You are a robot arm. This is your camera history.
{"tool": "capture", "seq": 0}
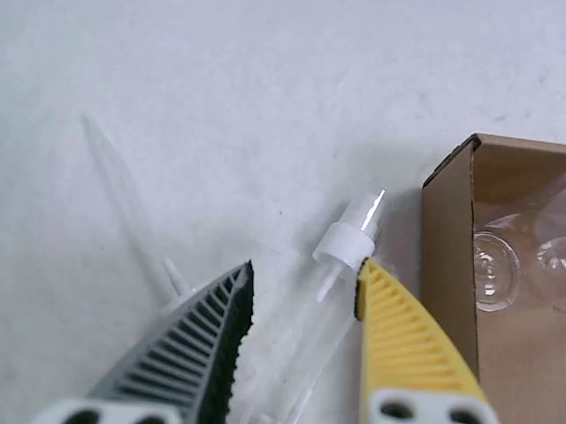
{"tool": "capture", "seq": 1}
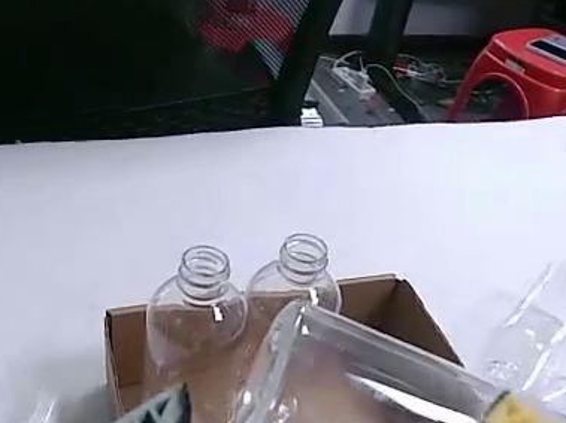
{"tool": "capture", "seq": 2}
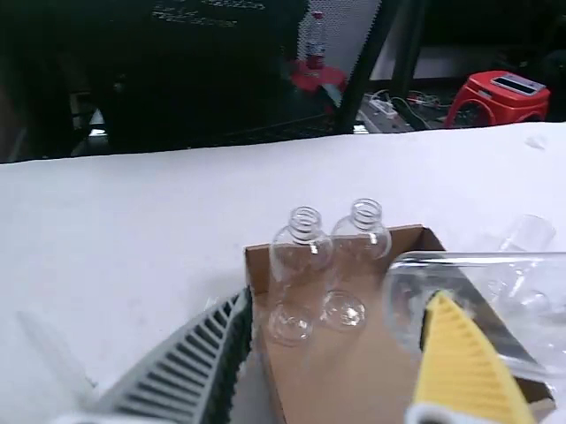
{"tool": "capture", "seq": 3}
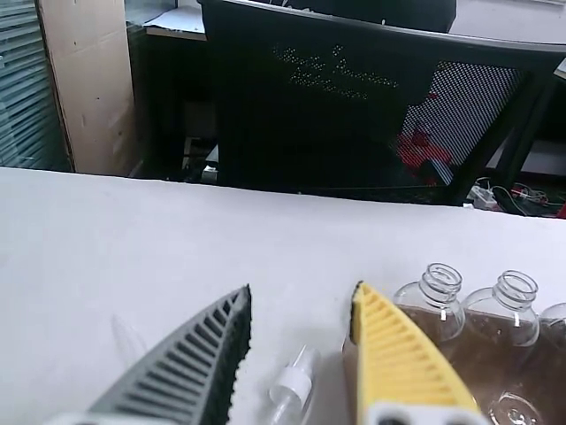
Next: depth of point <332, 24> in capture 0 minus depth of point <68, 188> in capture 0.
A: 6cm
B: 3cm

A

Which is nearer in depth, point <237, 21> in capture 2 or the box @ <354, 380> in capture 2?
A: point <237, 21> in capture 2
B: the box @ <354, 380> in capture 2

B

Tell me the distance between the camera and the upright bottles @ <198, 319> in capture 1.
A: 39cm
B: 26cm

B

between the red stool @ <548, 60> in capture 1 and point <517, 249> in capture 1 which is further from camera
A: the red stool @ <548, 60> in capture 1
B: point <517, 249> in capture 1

A

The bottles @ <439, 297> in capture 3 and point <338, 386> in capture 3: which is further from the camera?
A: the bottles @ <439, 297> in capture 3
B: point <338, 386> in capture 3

B

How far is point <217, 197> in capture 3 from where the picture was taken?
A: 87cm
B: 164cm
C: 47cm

C

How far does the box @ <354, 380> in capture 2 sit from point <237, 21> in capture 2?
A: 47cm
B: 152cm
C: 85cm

A

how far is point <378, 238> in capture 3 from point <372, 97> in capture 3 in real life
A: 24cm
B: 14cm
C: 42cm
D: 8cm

A

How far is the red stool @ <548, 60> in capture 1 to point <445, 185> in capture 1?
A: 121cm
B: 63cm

A

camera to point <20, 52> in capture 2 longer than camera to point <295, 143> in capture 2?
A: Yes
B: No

A

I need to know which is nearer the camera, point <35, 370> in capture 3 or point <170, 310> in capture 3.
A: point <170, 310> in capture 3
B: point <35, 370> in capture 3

B

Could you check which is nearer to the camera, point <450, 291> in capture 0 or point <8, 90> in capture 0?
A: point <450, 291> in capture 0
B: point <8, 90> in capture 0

A

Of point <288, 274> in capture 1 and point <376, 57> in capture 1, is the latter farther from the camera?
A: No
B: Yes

B

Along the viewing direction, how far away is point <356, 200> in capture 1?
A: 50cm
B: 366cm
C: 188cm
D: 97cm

A

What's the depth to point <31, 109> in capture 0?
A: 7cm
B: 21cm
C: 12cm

B

